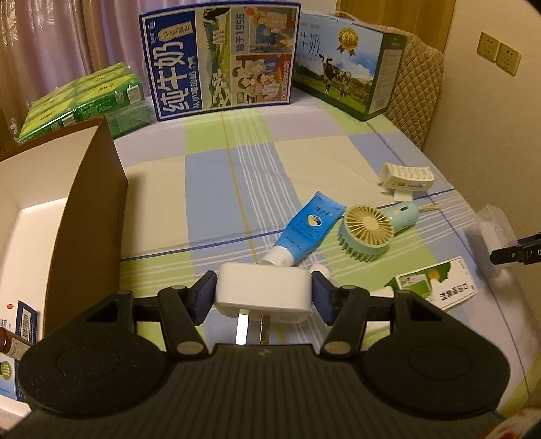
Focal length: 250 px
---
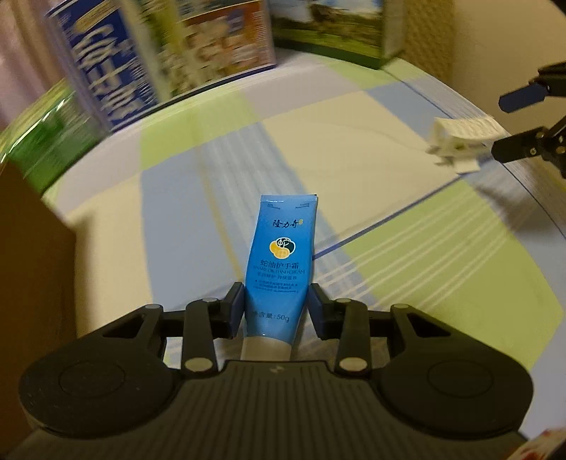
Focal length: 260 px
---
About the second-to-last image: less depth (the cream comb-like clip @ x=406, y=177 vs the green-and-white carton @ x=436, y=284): the green-and-white carton
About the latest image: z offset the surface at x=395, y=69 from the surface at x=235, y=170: 9.5 centimeters
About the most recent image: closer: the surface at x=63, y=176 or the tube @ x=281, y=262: the tube @ x=281, y=262
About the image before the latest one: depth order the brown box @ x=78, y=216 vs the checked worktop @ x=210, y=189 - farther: the checked worktop
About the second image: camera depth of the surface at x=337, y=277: 17.2 centimeters
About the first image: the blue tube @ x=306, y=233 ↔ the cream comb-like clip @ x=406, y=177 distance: 17.2 centimeters
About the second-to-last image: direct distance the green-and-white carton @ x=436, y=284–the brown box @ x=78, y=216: 35.2 centimeters
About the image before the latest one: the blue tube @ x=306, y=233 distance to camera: 28.3 centimeters
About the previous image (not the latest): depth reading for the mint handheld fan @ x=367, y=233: 25.8 centimeters
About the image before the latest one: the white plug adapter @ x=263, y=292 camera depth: 12.6 centimeters
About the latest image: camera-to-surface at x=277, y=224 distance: 18.2 centimeters
